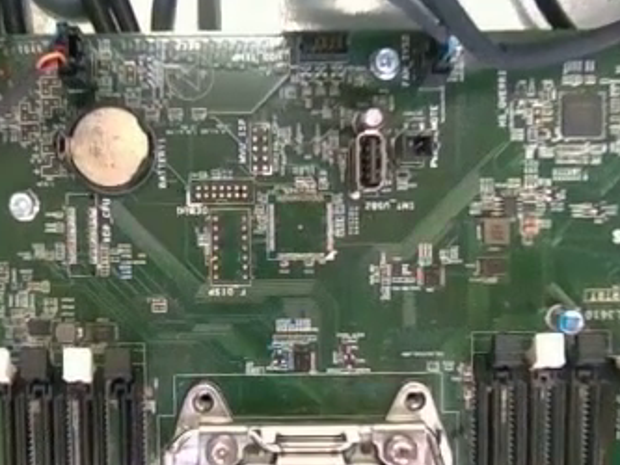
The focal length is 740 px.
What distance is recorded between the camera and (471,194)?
0.199 meters

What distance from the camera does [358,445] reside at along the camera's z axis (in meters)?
0.188

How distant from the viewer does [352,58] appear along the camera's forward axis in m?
0.199

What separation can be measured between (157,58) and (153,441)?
0.100 meters

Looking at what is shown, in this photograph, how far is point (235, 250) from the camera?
19.4 cm

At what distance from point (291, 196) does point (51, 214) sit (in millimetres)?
63

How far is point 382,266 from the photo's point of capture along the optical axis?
196 mm

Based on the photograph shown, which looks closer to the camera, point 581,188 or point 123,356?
point 123,356

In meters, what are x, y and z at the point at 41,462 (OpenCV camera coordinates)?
(-0.071, 0.060, 0.185)

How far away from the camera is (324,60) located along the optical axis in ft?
0.649

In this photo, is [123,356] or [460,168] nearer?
[123,356]

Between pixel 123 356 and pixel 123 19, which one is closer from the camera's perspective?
pixel 123 356

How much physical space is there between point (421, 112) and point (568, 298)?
6.3 cm

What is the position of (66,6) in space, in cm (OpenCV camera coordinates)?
(-6.8, -6.3, 20.9)

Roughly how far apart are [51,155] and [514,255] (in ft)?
0.408

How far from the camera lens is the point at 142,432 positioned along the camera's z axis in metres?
0.187

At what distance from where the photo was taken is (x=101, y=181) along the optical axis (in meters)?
0.186
